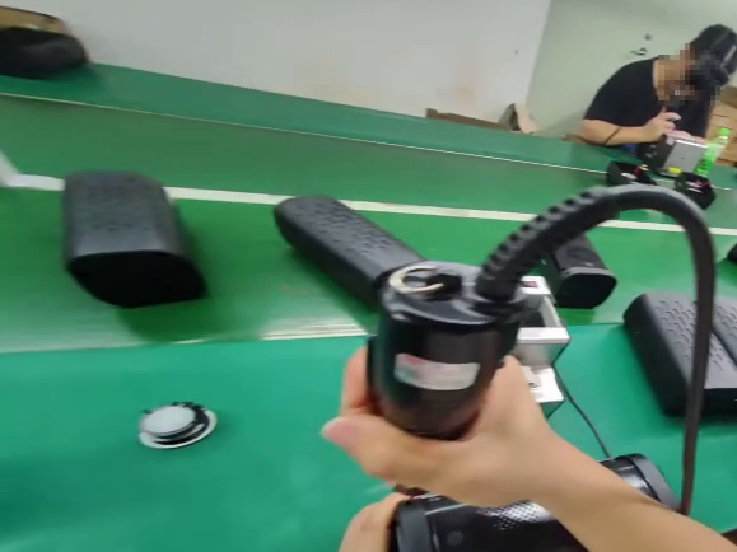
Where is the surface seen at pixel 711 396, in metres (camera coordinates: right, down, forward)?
(0.395, 0.186, 0.357)

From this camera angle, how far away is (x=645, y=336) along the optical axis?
46.3cm

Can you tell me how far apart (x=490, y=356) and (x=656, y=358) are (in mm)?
467

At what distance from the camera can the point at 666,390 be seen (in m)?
0.406

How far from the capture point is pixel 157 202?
2.245ft

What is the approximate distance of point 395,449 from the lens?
0.138 meters

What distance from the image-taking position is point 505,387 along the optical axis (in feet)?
0.498

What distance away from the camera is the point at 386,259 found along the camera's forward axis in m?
0.555

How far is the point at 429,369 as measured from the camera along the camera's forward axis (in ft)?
0.352

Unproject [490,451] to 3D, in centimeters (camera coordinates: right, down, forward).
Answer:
(4.1, 9.0, 14.3)

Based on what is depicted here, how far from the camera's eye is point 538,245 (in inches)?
3.40

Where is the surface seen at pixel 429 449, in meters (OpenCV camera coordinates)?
(0.017, 0.081, 0.137)

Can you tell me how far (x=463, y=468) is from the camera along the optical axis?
5.34 inches
